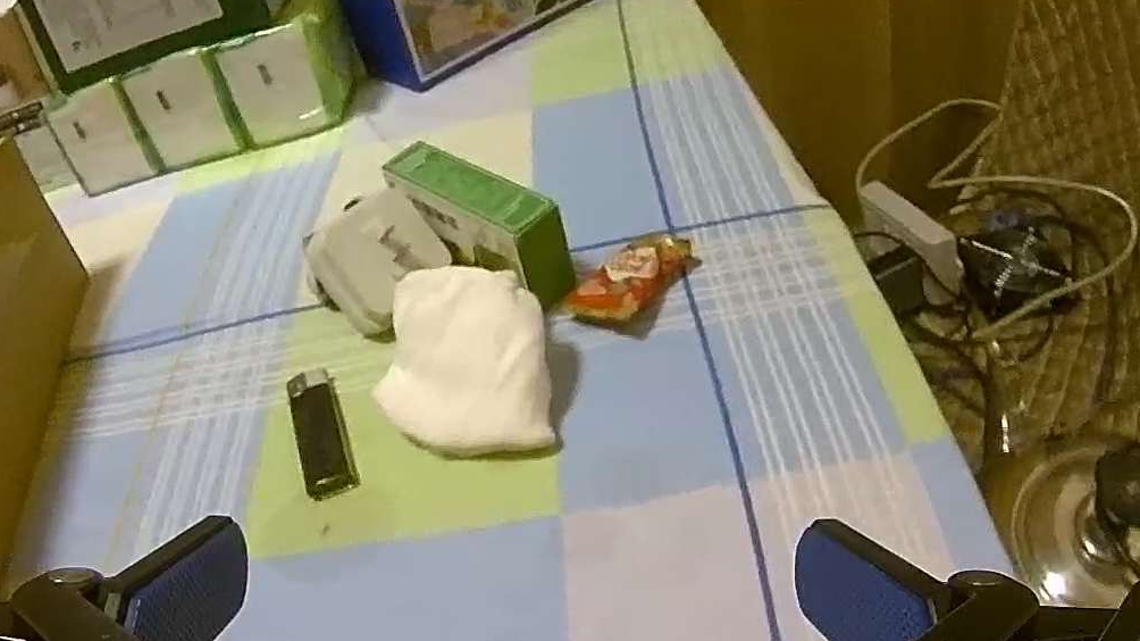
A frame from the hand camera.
Q1. Would cropping away the right half of this picture keep the metal kettle at (1113, 537) in view?
A1. no

Q2. Would the claim 'the black lighter at (319, 436) sits to the left of the metal kettle at (1113, 537) from the camera's view' be accurate?
A2. yes

